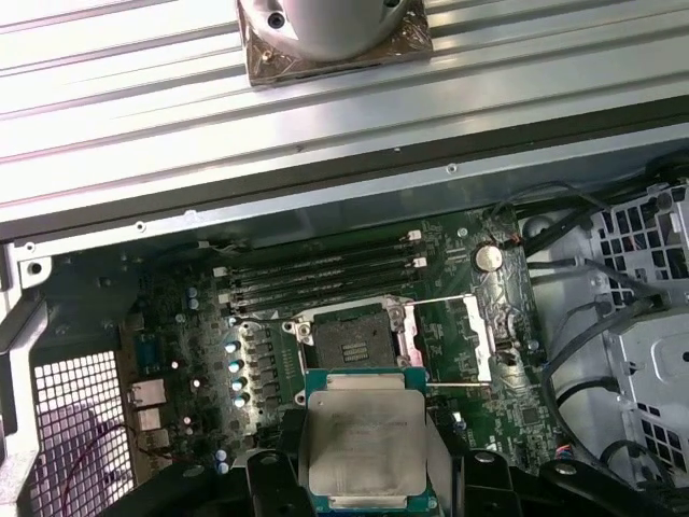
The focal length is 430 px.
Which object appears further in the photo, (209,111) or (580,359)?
(209,111)

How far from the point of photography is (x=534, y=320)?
32.4 centimetres

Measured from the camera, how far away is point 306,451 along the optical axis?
0.145m

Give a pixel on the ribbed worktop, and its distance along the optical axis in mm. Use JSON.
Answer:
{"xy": [323, 120], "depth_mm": 367}

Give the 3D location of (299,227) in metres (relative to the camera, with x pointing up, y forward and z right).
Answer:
(0.024, 0.293, -0.029)

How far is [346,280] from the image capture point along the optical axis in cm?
32.9

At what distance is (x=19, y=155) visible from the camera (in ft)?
1.194

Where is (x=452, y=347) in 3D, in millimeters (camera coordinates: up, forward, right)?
(-64, 325, 84)

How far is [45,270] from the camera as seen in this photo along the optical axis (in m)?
0.188

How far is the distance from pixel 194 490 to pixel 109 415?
216 mm

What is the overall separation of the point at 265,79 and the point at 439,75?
0.490ft

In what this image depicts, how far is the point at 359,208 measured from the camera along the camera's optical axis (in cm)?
26.2

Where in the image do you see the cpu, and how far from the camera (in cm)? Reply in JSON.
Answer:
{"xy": [367, 451], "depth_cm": 15.3}

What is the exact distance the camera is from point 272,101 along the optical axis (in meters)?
0.370

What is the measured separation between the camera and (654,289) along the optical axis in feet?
0.925

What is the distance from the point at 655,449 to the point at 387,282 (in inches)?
9.22

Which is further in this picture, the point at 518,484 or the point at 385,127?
the point at 385,127

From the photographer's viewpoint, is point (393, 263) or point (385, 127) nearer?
point (393, 263)

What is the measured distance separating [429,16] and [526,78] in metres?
0.100
